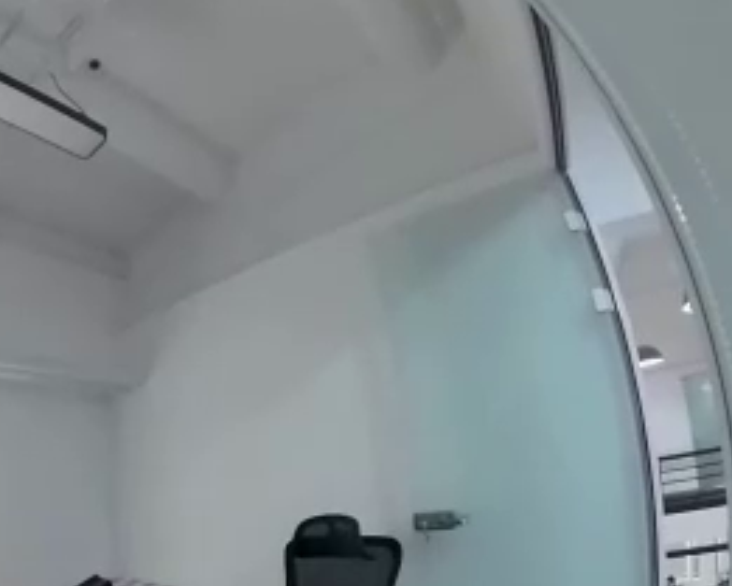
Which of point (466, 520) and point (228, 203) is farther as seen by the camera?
point (228, 203)

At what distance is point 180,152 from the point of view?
262.2 centimetres

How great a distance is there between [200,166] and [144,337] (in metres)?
1.32

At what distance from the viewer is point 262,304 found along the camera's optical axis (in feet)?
8.20

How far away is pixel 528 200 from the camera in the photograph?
2077mm

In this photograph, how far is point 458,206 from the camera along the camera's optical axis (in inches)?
86.98

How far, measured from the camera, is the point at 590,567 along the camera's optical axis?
140.6 centimetres

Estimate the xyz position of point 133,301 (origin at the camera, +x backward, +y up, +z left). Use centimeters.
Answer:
(-311.3, 0.8, 185.7)

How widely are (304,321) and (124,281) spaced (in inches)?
76.03

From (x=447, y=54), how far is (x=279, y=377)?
220.5 centimetres

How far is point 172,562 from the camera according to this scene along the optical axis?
6.810 feet

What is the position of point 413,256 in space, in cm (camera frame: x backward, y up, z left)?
(-220.4, 18.0, -23.4)

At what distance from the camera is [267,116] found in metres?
2.88

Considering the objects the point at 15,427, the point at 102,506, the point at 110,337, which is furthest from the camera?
the point at 110,337

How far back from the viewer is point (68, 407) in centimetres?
254.6

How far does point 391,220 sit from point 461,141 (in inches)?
23.04

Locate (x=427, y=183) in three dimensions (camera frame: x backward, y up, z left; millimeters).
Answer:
(-2391, 579, -334)

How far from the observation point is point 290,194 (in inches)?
109.04

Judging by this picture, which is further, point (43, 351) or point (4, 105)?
point (43, 351)

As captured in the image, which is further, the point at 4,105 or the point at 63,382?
the point at 63,382

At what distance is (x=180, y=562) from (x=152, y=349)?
61.31 inches

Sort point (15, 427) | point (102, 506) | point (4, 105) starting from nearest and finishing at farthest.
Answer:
1. point (4, 105)
2. point (15, 427)
3. point (102, 506)

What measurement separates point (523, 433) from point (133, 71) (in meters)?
2.75
